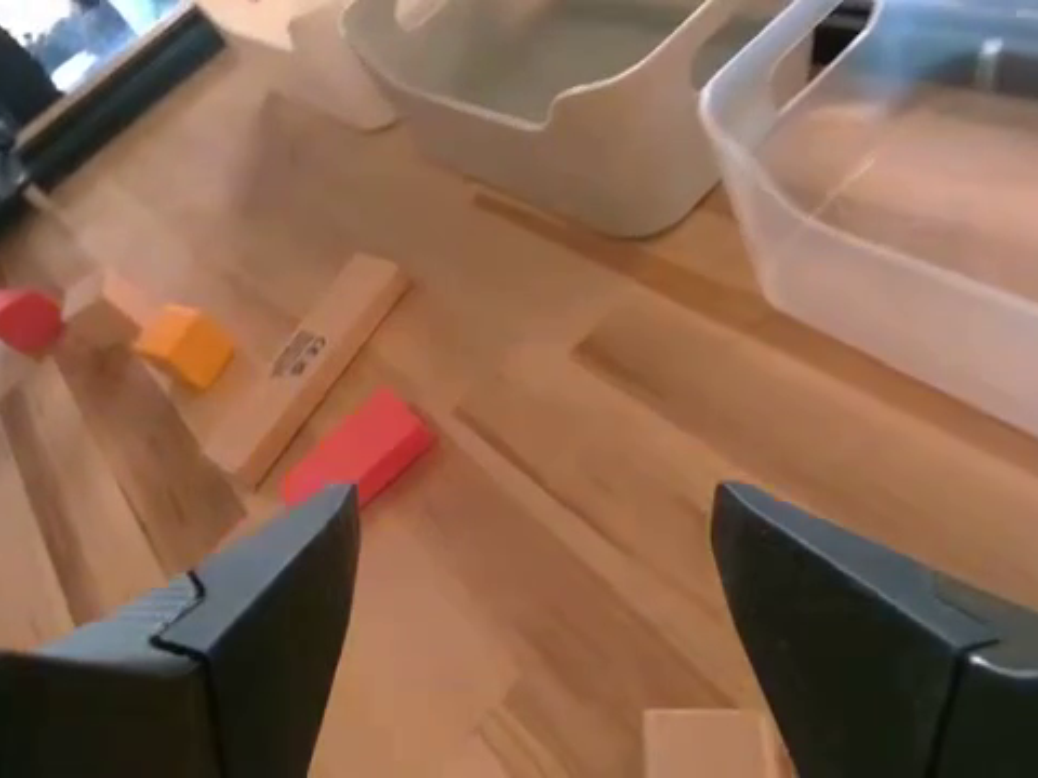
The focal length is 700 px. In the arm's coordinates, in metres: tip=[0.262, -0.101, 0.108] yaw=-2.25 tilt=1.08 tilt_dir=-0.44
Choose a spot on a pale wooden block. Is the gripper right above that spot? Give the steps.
Pale wooden block: at (249, 444)
Where the gripper would land: (688, 707)
Offset right in the image ≈ -0.168 m
Offset up in the image ≈ 0.122 m
Image right, in the arm's axes = (cos(yaw), sin(yaw)) = (cos(-2.25), sin(-2.25)) = (-0.628, -0.778)
Image up, in the arm's axes = (-sin(yaw), cos(yaw)) = (0.778, -0.628)
Move = offset right × image right + offset up × image up = -0.168 × (-0.628, -0.778) + 0.122 × (0.778, -0.628) = (0.200, 0.054) m
New position = tip + move = (0.262, -0.101) + (0.200, 0.054) = (0.462, -0.047) m
Distance to move = √(0.200² + 0.054²) = 0.207 m
Lined up (within 0.02 m)? 0.207 ≥ 0.02, so no
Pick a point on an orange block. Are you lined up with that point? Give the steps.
Orange block: at (187, 344)
Where the gripper would land: (688, 707)
Offset right in the image ≈ -0.204 m
Offset up in the image ≈ 0.178 m
Image right, in the arm's axes = (cos(yaw), sin(yaw)) = (cos(-2.25), sin(-2.25)) = (-0.628, -0.778)
Image up, in the arm's axes = (-sin(yaw), cos(yaw)) = (0.778, -0.628)
Move = offset right × image right + offset up × image up = -0.204 × (-0.628, -0.778) + 0.178 × (0.778, -0.628) = (0.267, 0.047) m
New position = tip + move = (0.262, -0.101) + (0.267, 0.047) = (0.529, -0.054) m
Distance to move = √(0.267² + 0.047²) = 0.271 m
Lined up (within 0.02 m)? 0.271 ≥ 0.02, so no
